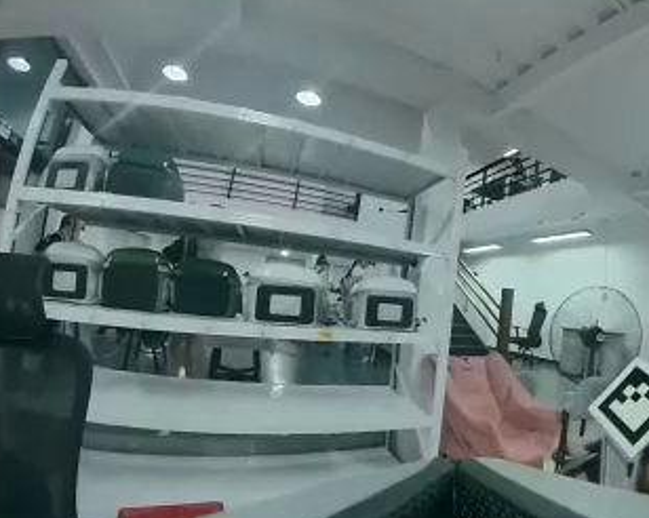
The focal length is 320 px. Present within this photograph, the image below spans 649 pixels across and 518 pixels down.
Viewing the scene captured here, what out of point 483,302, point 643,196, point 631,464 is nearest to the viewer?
point 631,464

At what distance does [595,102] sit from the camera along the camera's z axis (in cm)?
178.4

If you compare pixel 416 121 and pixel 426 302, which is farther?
pixel 416 121

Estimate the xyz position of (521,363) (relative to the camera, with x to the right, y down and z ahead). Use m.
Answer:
(3.396, 1.856, 4.679)

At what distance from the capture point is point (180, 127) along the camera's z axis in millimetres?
1532

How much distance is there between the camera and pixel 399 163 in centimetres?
154.3

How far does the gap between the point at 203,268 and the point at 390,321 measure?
885 mm

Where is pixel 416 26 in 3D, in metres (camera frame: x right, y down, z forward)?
(0.469, -1.549, 1.856)

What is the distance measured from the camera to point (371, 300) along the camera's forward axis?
1.44 meters

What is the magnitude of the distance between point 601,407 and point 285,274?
1246 millimetres

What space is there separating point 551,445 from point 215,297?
1.95 metres

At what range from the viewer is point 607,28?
1.13 metres

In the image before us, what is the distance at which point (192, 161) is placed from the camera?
1897 mm

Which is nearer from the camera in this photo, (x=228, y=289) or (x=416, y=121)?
(x=228, y=289)

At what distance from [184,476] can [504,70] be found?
10.800 feet

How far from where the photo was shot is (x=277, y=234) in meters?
1.91

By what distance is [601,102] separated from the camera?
69.17 inches

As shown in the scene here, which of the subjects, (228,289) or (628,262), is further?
(628,262)

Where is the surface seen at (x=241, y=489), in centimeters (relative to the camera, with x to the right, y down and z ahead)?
(-52.0, 115.5, 149.8)

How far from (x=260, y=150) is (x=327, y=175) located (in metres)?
0.42

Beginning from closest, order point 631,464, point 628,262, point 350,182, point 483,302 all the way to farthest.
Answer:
1. point 631,464
2. point 350,182
3. point 628,262
4. point 483,302

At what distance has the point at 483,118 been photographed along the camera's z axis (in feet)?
7.30

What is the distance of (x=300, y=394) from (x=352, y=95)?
7.245 ft
